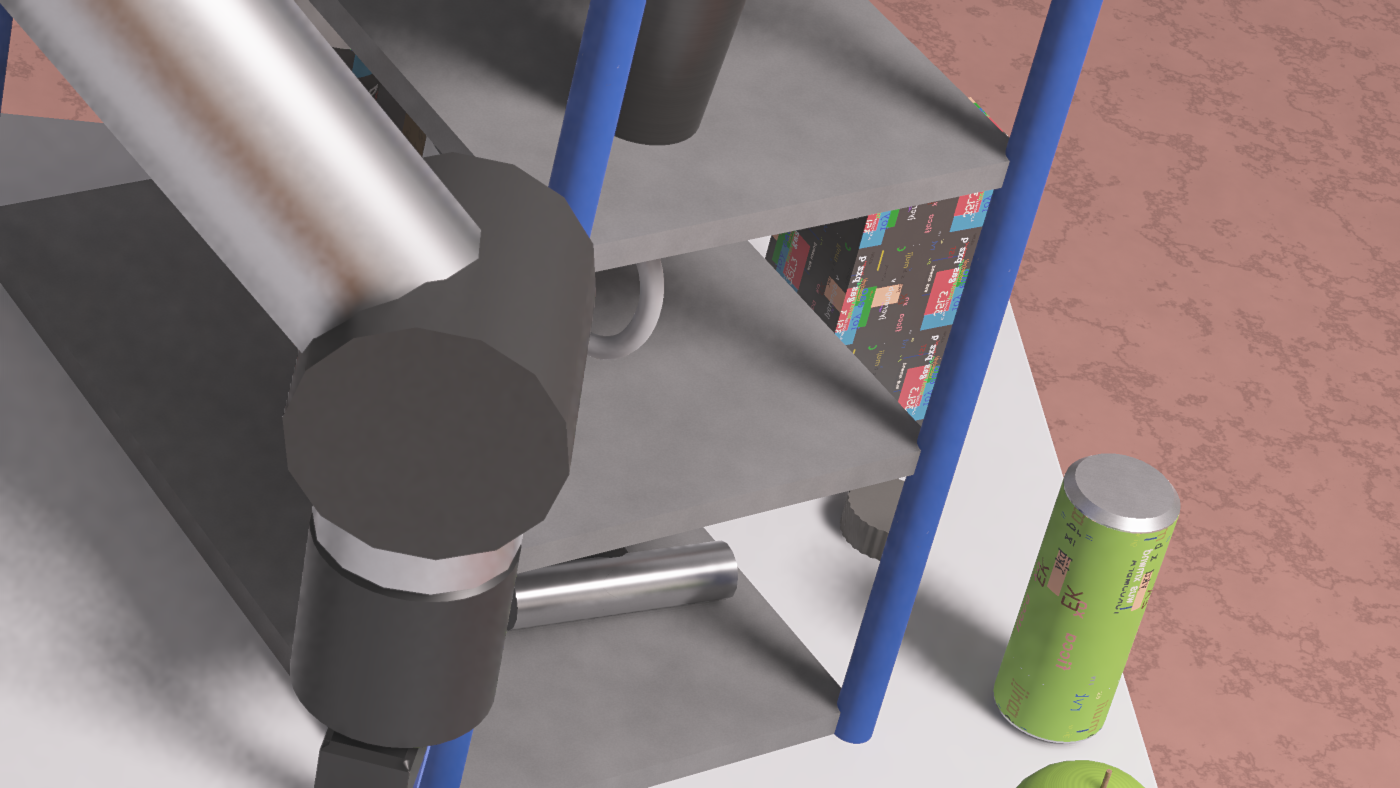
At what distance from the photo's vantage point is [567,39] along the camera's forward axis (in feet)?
5.559

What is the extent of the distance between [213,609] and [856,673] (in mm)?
286

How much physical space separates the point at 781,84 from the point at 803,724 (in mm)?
316

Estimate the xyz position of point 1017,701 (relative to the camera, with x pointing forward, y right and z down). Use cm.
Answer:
(189.6, 14.3, 13.9)

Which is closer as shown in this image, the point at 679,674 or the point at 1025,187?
the point at 1025,187

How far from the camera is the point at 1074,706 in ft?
6.189

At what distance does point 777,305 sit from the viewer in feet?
6.047

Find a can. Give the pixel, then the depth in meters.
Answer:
(1086,597), 1.849 meters

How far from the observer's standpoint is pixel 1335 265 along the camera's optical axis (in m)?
3.993

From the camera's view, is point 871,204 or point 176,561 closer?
point 871,204

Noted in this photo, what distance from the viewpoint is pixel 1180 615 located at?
3517mm

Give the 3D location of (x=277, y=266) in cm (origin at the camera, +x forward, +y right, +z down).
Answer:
(126.7, -12.8, -3.8)

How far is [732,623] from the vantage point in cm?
190.4

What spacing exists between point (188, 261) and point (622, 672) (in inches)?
13.11

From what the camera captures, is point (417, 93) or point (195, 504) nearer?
point (417, 93)

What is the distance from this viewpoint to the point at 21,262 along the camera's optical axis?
2006mm

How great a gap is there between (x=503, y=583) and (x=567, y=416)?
9.7cm

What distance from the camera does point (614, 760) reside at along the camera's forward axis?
1.814 metres
